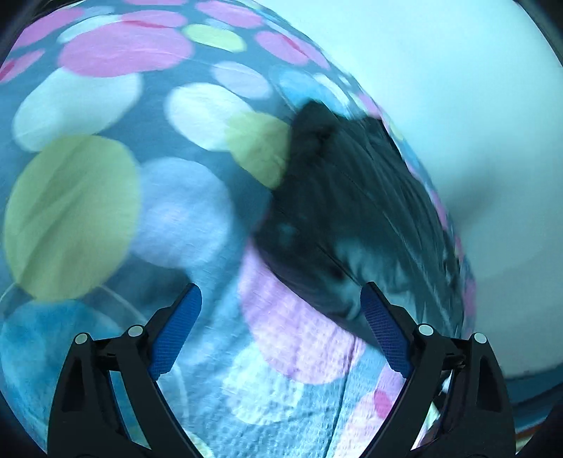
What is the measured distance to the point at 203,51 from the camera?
190 millimetres

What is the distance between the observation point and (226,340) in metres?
0.112

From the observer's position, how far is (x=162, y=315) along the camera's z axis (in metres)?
0.076

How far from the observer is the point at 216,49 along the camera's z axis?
8.11 inches

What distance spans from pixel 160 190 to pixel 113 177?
0.033m

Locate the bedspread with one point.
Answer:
(175,211)

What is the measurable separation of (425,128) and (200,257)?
703 mm

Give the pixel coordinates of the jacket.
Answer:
(352, 211)

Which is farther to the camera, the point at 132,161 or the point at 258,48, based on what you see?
the point at 258,48

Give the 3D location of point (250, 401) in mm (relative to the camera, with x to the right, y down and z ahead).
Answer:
(-20, 109, 103)

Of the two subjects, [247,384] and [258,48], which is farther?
[258,48]

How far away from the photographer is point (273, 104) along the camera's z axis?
0.733 feet

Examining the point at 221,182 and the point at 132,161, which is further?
the point at 221,182

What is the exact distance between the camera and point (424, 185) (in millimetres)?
495

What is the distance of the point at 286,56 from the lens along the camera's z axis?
0.307 meters

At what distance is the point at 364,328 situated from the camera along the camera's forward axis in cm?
15.8

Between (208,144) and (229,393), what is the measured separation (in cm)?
17.3

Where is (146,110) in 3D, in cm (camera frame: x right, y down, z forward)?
(-10.3, -8.9, 12.4)

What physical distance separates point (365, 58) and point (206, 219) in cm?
64.3
